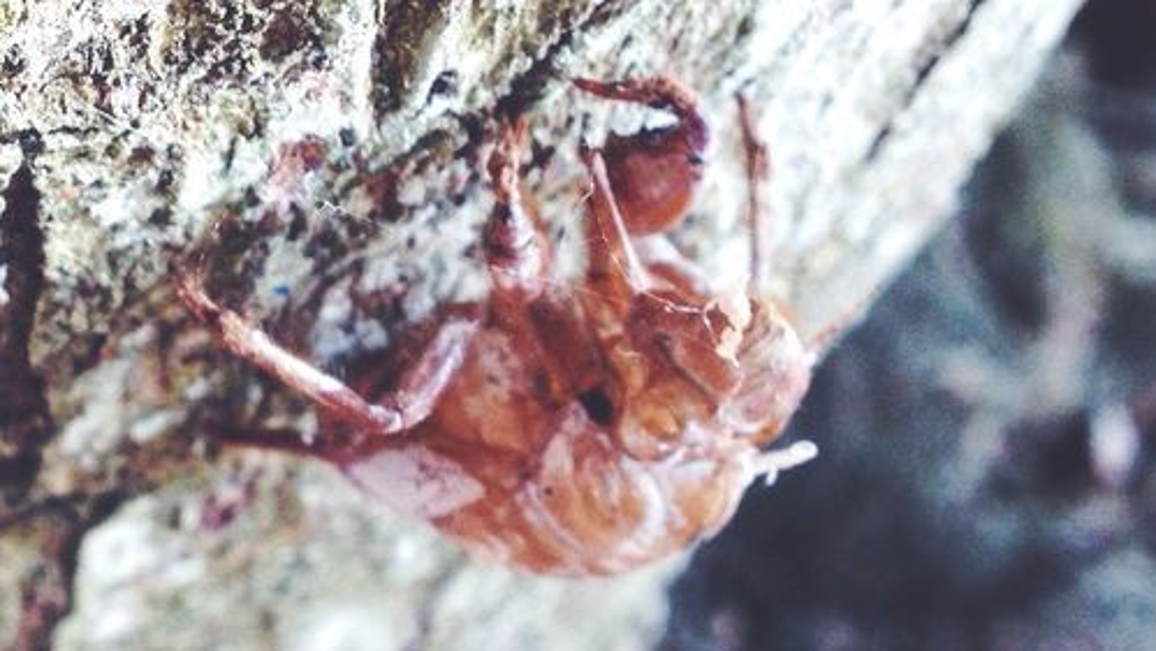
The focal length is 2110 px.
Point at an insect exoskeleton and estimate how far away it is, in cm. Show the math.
Pixel: (573, 369)
Opposite edges: (235, 439), (761, 274)
Size in the image = sqrt((761 - 235)**2 + (439 - 274)**2) = 551 px
Physical size ~ 2.7 cm
Distance from the camera = focal length * physical size / size in the image = 2110 * 2.7 / 551 = 10.3 cm
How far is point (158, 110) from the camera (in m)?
0.08
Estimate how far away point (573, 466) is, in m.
0.11
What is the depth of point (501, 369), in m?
0.10
